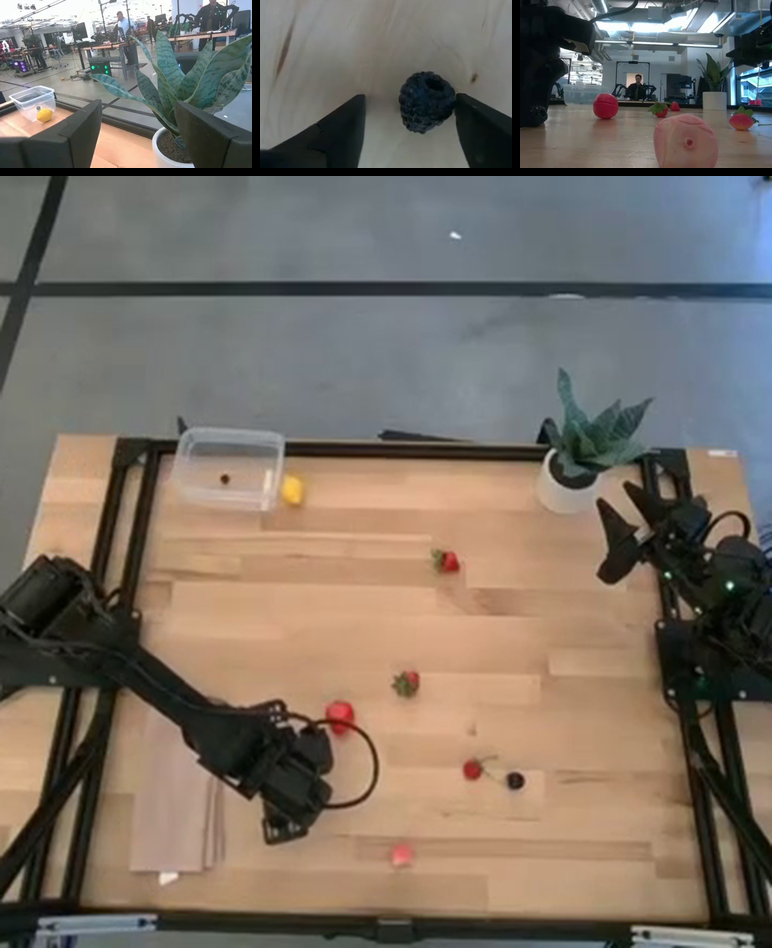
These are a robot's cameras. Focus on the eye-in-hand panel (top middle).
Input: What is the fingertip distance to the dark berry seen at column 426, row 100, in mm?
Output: 15mm
